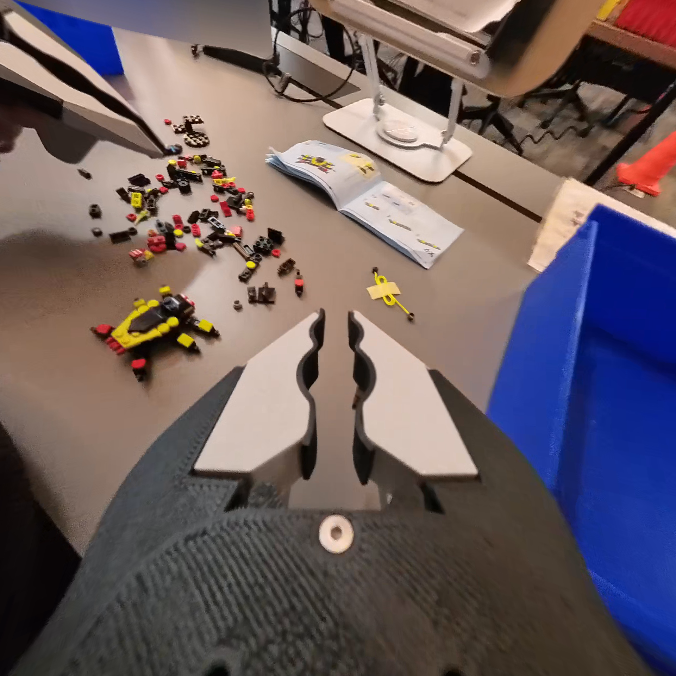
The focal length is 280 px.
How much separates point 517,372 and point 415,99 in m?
2.173

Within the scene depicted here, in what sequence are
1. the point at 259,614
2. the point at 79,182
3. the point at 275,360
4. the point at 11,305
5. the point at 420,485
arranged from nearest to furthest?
the point at 259,614, the point at 420,485, the point at 275,360, the point at 11,305, the point at 79,182

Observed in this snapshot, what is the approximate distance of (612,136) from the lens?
105.03 inches

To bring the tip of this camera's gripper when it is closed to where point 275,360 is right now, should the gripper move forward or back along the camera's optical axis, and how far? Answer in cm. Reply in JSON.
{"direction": "back", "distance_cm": 5.5}

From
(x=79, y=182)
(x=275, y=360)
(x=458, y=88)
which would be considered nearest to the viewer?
(x=275, y=360)

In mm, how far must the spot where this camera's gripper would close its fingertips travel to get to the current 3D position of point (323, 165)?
302

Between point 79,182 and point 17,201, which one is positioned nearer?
point 17,201

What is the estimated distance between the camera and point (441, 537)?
0.050 metres

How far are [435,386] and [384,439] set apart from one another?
0.088 ft

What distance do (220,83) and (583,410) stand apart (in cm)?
68.3

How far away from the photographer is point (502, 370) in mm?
265

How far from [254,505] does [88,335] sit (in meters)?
0.250

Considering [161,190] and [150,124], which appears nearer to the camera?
[161,190]

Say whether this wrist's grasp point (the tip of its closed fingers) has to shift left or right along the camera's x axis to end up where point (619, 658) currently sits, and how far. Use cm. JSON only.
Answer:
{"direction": "right", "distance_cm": 4.0}

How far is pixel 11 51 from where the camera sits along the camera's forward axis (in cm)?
17.8

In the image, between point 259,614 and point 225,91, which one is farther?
point 225,91

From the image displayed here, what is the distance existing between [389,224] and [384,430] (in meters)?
0.326

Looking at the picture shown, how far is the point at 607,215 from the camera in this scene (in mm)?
257

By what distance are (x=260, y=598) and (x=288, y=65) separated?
77.4 centimetres

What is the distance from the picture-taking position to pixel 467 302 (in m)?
0.313

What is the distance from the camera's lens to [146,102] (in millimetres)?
409

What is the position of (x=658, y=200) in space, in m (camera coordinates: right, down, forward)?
(2.432, -1.046, 2.152)

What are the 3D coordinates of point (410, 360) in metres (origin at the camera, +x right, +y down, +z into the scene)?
(0.025, 0.008, 0.099)

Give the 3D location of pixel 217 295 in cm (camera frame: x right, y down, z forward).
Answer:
(-11.2, -4.0, 26.5)

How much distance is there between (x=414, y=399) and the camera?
8.2 centimetres

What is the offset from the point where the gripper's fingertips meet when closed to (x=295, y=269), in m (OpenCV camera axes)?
(-0.045, -0.057, 0.144)

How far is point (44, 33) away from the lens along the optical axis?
0.203 meters
